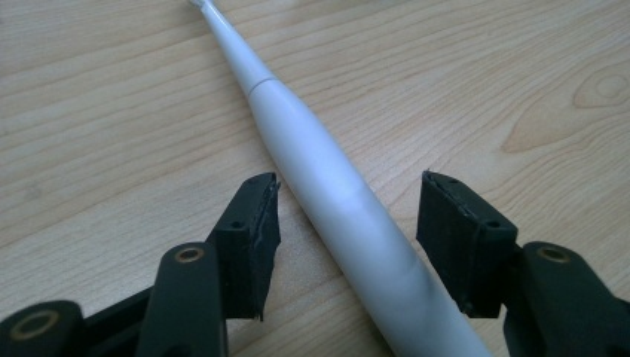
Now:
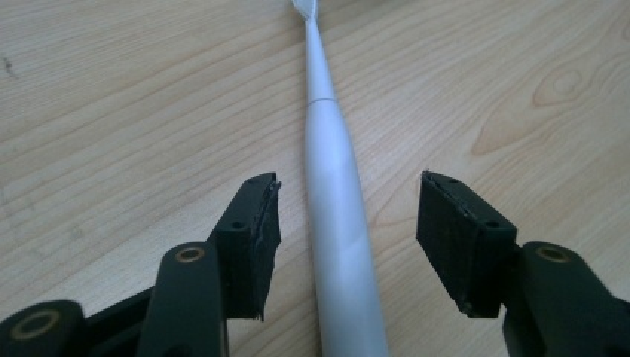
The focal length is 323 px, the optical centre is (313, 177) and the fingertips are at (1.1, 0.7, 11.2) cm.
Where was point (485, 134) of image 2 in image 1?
[517, 131]
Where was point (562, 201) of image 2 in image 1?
[608, 214]
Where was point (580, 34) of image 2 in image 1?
[625, 39]
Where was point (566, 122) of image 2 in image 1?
[612, 128]
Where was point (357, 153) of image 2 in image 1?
[368, 138]
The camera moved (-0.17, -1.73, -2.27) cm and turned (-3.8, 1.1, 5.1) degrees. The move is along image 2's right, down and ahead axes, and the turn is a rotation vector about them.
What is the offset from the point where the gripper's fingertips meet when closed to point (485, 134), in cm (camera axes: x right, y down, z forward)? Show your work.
Same point in image 1: (517, 131)
Lens distortion: small
Without the rotation = (517, 131) rotated by (3.8, -1.1, -5.1) degrees = (505, 92)
Shift in y = 92 - 134 = -42 px
Pixels from centre = 92 - 177 = -85 px
Depth = (focal length × move down - pixels from centre × move ahead) / shift = (323 × (-1.73) - (-85) × (-2.27)) / (-42) = (-558.79 - 192.95) / (-42) = -751.74 / (-42) = 17.9 cm
Right of the camera = (x - centre x) × depth / focal length = (485 - 313) × 17.9 / 323 = 9.5 cm
Down from the camera = (y - centre y) × depth / focal length = (134 - 177) × 17.9 / 323 = -2.4 cm
From the fingertips = (right, down, depth) - fingertips = (9.5, -2.4, 17.9) - (1.1, 0.7, 11.2) = (8.4, -3.1, 6.7) cm
Between the fingers? no
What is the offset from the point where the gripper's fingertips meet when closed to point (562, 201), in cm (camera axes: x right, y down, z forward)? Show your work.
Same point in image 1: (608, 214)
Lens distortion: small
Without the rotation = (608, 214) rotated by (3.8, -1.1, -5.1) degrees = (597, 166)
Shift in x = 597 - 562 = 35 px
Pixels from centre = 597 - 313 = 284 px
Depth = (focal length × move right - pixels from centre × move ahead) / shift = (323 × (-0.17) - 284 × (-2.27)) / 35 = (-54.91 - (-644.68)) / 35 = 589.77 / 35 = 16.9 cm
Right of the camera ≈ 13.2 cm
Down from the camera ≈ 1.3 cm
From the fingertips = (right, down, depth) - fingertips = (13.2, 1.3, 16.9) - (1.1, 0.7, 11.2) = (12.1, 0.6, 5.7) cm
Between the fingers? no
